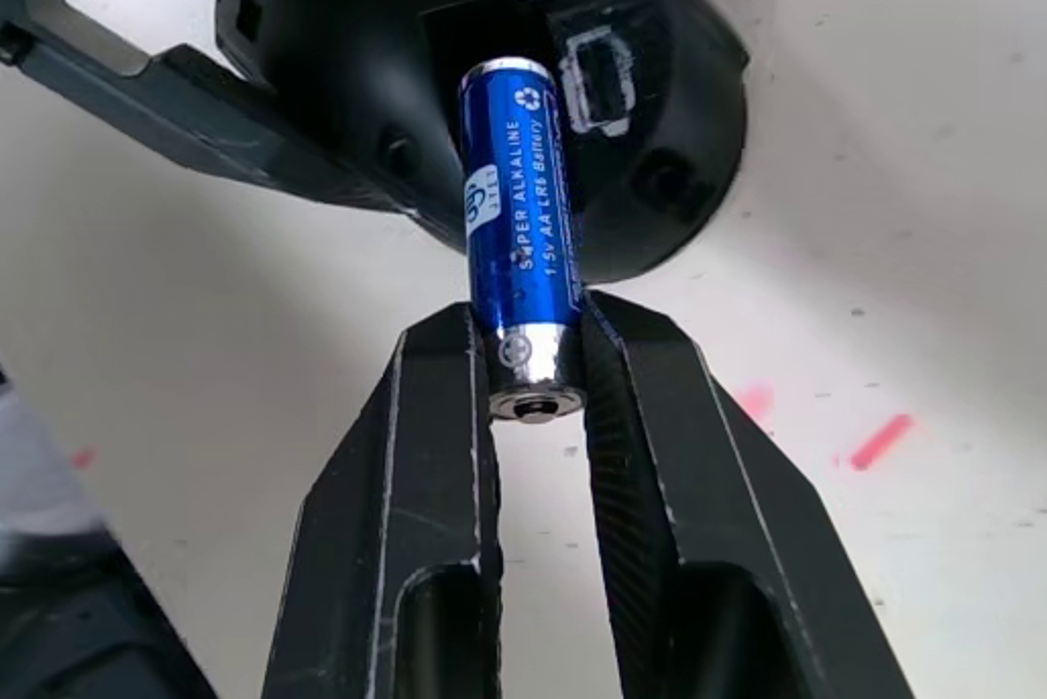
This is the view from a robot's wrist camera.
| the blue battery at column 520, row 208 grasp width | 1.4 cm |
